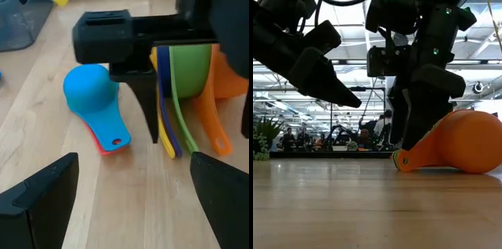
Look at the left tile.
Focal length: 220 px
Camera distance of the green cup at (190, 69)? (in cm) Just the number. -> 20
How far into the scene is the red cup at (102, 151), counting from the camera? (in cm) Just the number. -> 23
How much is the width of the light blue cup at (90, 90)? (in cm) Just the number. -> 6
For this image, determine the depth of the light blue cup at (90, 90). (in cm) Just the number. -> 25
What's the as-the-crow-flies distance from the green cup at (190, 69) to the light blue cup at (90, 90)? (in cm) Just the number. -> 11
